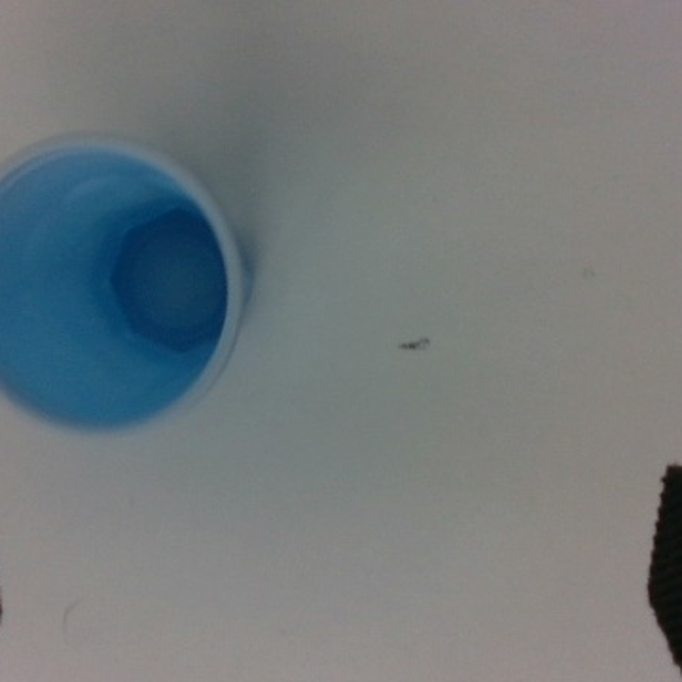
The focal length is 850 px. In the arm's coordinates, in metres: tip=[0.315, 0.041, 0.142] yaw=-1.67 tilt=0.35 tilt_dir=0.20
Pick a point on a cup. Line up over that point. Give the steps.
Cup: at (99, 281)
Going straight down, the gripper lands at: (364, 440)
Gap right in the image ≈ -0.080 m
Gap up in the image ≈ 0.049 m
Image right, in the arm's axes = (cos(yaw), sin(yaw)) = (cos(-1.67), sin(-1.67)) = (-0.099, -0.995)
Image up, in the arm's axes = (-sin(yaw), cos(yaw)) = (0.995, -0.099)
Move = gap right * image right + gap up * image up = -0.080 * (-0.099, -0.995) + 0.049 * (0.995, -0.099) = (0.057, 0.075) m
Target = tip + move = (0.315, 0.041) + (0.057, 0.075) = (0.372, 0.116) m
Distance to move = sqrt(0.057^2 + 0.075^2) = 0.094 m
Already lined up (within 0.02 m)? 0.094 >= 0.02, so no
